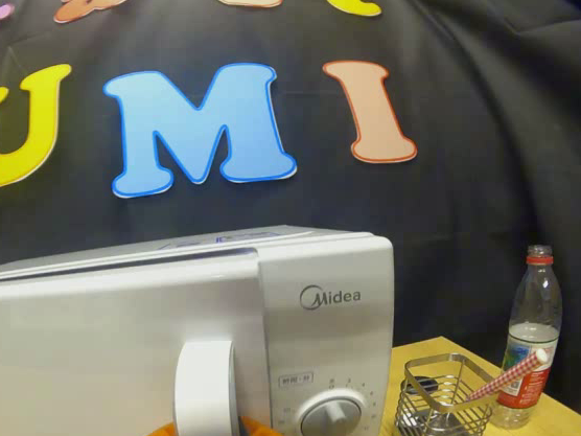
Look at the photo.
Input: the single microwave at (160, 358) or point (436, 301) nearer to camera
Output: the single microwave at (160, 358)
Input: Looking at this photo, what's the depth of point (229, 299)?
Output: 137 millimeters
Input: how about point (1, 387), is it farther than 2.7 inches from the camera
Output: yes
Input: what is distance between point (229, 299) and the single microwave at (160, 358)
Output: 43 millimeters
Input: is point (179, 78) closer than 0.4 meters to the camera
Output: no
